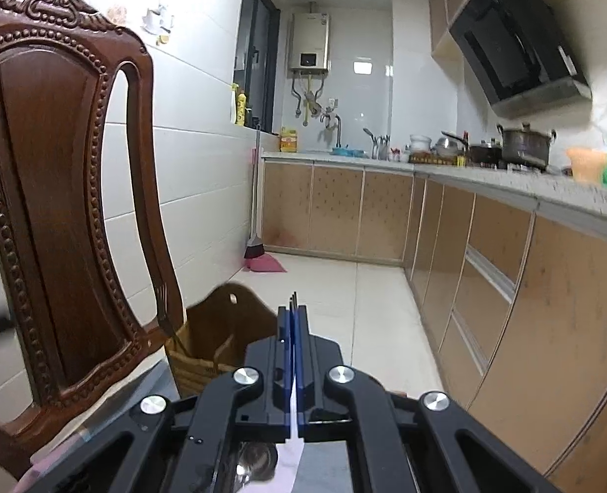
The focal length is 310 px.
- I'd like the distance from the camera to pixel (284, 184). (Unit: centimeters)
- 226.9 cm
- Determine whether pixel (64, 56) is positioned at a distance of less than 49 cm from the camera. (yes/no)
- Yes
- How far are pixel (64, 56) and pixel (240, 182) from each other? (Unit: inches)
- 63.9 in
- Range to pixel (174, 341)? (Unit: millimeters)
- 337 mm
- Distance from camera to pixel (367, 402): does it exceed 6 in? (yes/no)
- No
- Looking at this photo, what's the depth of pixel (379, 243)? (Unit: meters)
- 2.250 m
